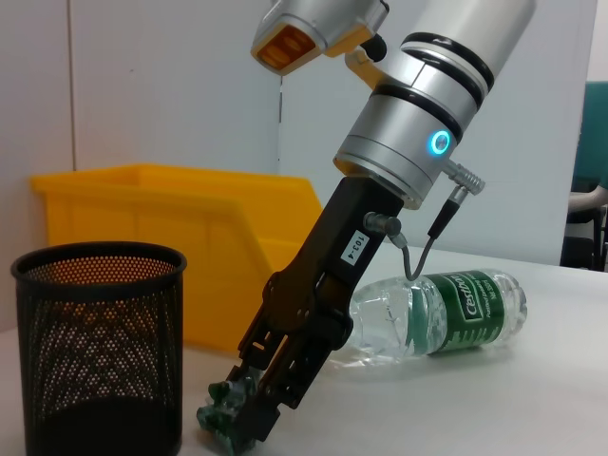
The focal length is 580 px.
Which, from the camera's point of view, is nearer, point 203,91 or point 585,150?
point 203,91

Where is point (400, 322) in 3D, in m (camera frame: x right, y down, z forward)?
(0.074, 0.066, 0.417)

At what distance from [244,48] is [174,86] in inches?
6.24

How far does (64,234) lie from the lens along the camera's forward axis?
1.543ft

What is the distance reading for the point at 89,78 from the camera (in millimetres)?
510

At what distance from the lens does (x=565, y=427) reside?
357 mm

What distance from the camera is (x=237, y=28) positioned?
0.72 metres

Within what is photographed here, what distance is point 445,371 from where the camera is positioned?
42.6 centimetres

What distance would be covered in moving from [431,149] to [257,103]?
535 millimetres

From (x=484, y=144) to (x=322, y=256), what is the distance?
0.54m

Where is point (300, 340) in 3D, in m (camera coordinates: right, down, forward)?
(0.002, 0.055, 0.289)

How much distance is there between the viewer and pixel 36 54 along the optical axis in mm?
456

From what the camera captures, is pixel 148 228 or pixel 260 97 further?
pixel 260 97

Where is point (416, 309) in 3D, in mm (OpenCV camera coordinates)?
(86, 57, 419)

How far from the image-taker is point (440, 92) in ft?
0.94

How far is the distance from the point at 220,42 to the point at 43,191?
315 millimetres

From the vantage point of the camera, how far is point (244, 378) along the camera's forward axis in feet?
1.06

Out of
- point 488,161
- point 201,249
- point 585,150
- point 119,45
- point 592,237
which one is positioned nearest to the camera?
point 201,249

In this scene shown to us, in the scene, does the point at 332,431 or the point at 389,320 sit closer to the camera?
the point at 332,431

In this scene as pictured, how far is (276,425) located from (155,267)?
11.8 cm

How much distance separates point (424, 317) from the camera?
418mm

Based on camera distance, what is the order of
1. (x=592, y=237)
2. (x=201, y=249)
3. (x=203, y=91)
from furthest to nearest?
1. (x=592, y=237)
2. (x=203, y=91)
3. (x=201, y=249)

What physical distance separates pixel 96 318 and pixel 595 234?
2.36 m
